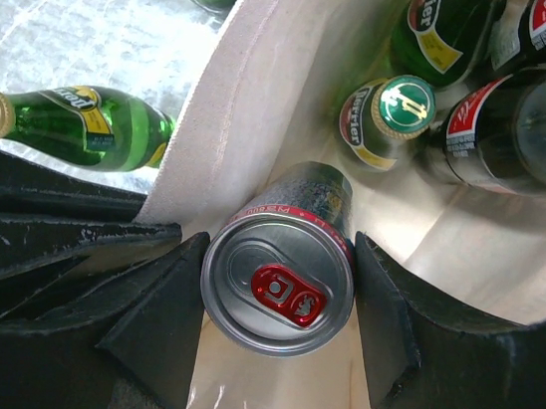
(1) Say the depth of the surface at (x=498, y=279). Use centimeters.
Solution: 22.6 cm
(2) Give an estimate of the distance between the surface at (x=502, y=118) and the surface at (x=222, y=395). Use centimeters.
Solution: 17.2 cm
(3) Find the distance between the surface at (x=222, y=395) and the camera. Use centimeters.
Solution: 17.9 cm
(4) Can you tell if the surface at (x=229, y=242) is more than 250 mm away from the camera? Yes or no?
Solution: No
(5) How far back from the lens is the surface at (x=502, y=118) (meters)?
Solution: 0.159 m
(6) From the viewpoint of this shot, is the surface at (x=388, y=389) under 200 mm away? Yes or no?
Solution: Yes
